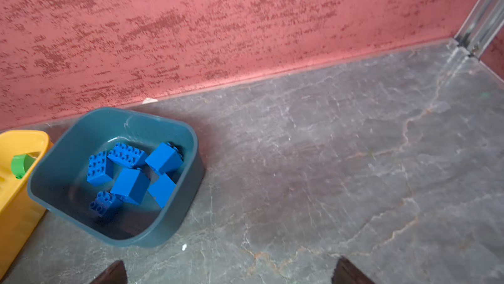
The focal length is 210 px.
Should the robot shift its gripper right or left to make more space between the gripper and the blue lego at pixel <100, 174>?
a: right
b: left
a
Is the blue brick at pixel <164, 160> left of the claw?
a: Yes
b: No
a
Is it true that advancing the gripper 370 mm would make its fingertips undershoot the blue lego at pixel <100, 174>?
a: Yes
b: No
b
